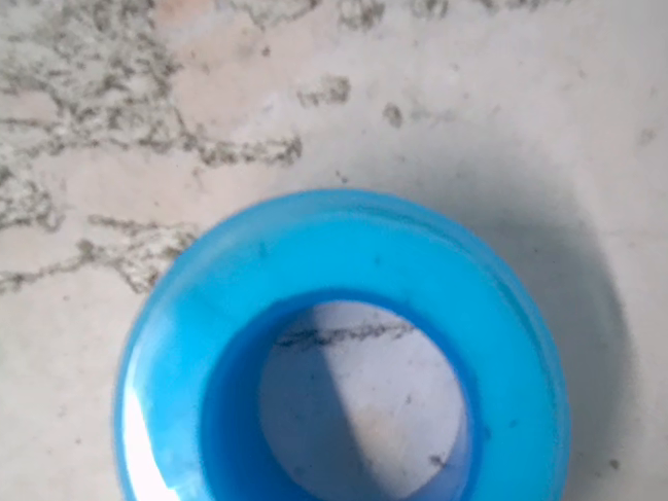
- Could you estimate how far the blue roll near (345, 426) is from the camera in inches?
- 4.1 inches
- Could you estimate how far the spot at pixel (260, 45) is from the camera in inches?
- 4.3 inches
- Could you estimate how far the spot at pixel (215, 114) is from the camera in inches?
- 4.3 inches
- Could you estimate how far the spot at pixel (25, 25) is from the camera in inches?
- 4.4 inches
